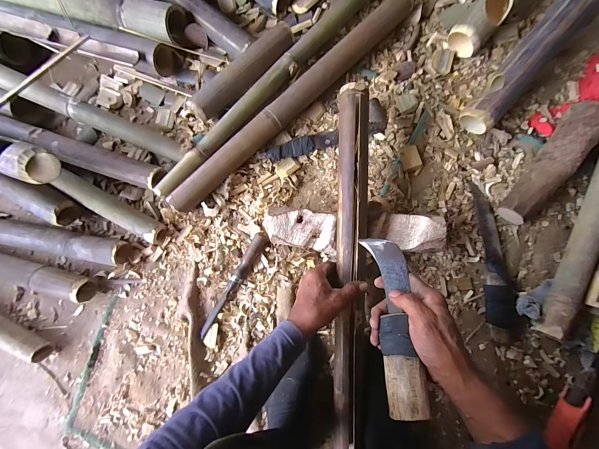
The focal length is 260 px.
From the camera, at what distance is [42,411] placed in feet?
1.809

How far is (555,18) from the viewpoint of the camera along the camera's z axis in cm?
46.5

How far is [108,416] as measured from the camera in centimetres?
53.4

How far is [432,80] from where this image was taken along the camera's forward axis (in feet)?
1.865

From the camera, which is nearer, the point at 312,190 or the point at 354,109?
the point at 354,109

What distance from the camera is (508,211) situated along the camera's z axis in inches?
19.08

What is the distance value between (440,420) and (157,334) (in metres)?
0.568

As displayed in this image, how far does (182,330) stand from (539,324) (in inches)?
26.32

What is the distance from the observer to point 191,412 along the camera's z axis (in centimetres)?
30.7

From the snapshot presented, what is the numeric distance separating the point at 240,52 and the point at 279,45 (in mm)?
84

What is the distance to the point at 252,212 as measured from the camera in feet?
1.864

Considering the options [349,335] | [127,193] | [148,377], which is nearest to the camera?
[349,335]

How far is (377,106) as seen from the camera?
0.559 meters

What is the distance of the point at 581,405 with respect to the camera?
0.392m

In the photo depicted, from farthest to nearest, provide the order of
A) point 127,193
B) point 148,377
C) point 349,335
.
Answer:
point 127,193 → point 148,377 → point 349,335

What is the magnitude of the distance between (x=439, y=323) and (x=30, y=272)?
784 millimetres

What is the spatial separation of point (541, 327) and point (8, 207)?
1138 mm

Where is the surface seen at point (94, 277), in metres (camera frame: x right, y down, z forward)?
(-0.450, 0.117, 0.578)

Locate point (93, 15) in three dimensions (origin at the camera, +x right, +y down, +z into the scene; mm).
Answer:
(-470, -477, 603)

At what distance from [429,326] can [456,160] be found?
38.2cm

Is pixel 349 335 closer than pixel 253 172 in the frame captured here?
Yes

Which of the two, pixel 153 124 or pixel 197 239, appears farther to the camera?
pixel 153 124

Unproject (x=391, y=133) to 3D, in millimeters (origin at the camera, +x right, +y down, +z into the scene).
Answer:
(196, -194, 561)
